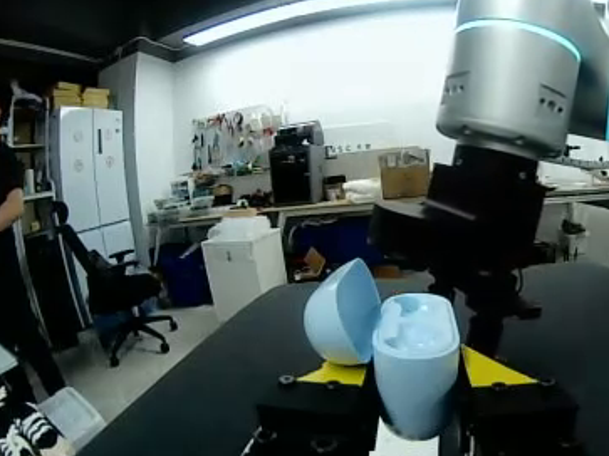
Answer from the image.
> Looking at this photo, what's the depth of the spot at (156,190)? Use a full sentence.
The camera depth at the spot at (156,190) is 3.60 m.
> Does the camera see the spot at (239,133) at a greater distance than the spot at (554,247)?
Yes
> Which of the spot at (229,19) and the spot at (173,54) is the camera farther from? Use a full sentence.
Between the spot at (229,19) and the spot at (173,54), the greater distance from the camera belongs to the spot at (173,54).
